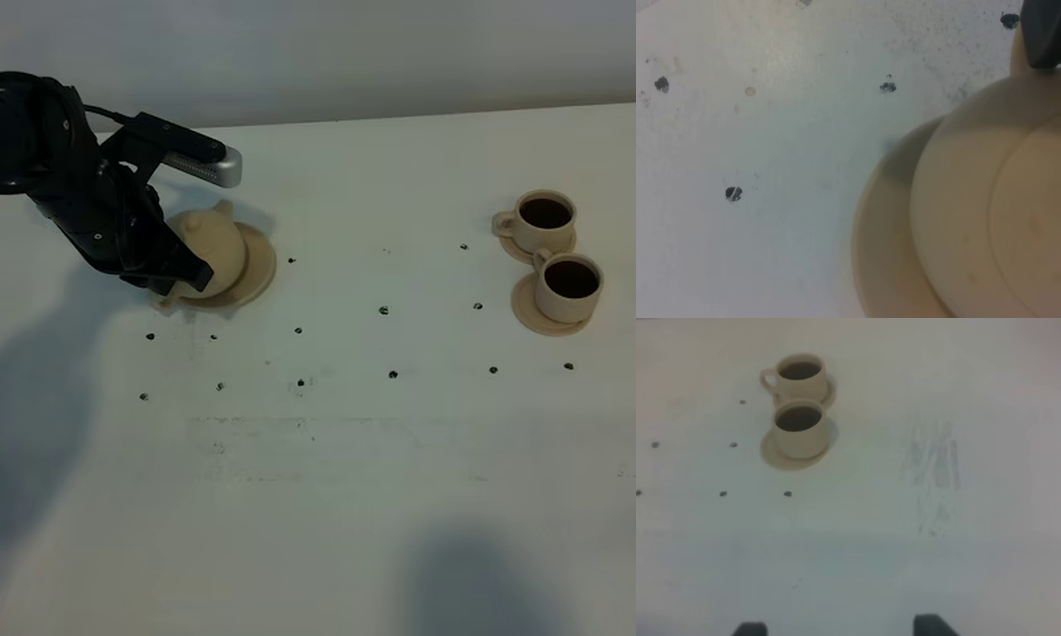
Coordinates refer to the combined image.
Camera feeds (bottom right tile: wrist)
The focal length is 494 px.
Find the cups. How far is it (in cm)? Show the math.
Pixel: (799, 373)
Opposite edges: (762, 371), (827, 379)
Span in pixels = sqrt((827 - 762)**2 + (379 - 371)**2) = 65 px
Physical span ~ 7.2 cm
Depth = focal length * physical span / span in pixels = 494 * 7.2 / 65 = 54.7 cm
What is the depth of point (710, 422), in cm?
55.8
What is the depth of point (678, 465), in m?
0.516
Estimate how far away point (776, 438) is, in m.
0.489
